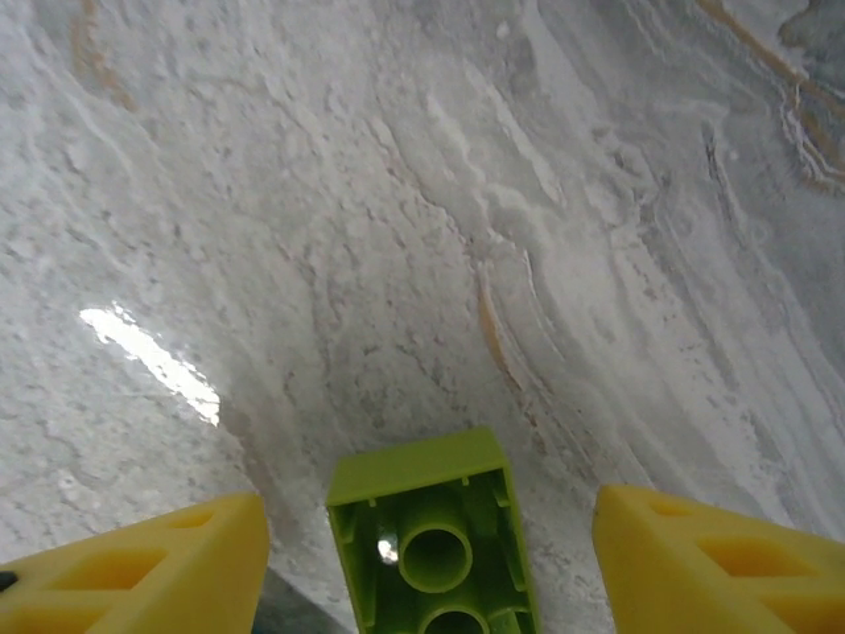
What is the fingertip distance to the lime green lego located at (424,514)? 0.2 centimeters.
